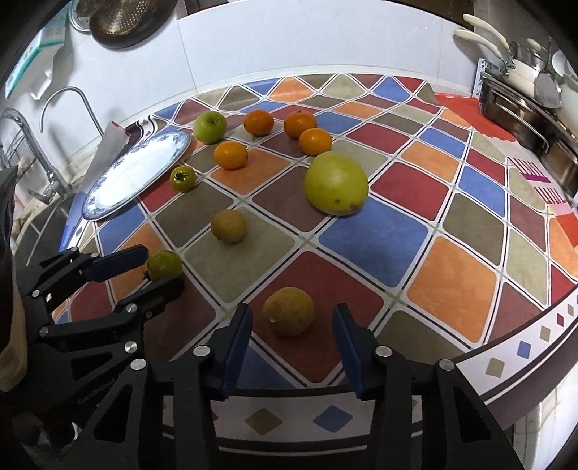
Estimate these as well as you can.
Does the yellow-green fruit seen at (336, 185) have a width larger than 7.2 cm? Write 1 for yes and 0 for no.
0
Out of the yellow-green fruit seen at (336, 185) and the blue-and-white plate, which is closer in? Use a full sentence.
Of the yellow-green fruit seen at (336, 185) and the blue-and-white plate, the lower depth value goes to the yellow-green fruit.
